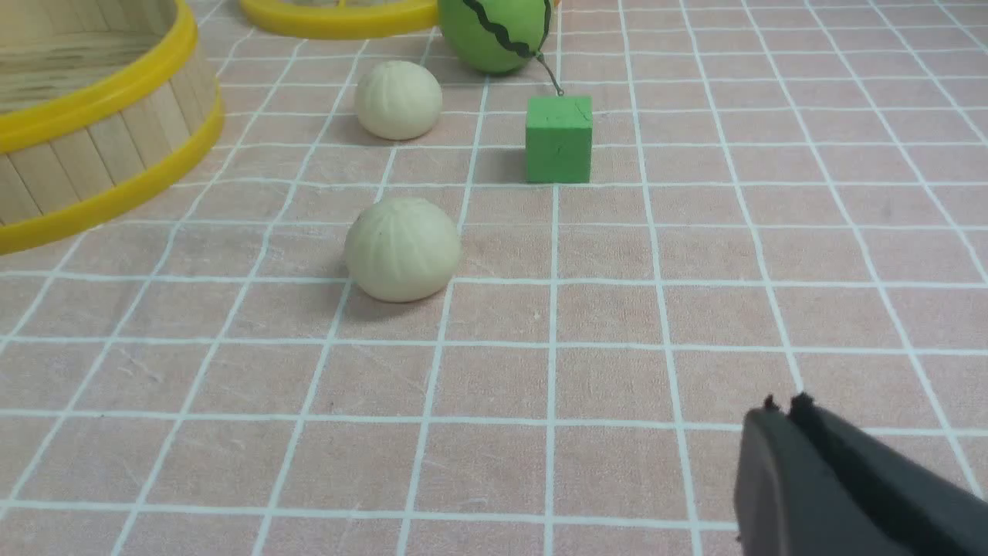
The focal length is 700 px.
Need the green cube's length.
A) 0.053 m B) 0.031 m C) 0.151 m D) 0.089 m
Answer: A
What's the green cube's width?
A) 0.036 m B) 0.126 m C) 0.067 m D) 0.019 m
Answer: A
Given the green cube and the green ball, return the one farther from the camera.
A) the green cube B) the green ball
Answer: B
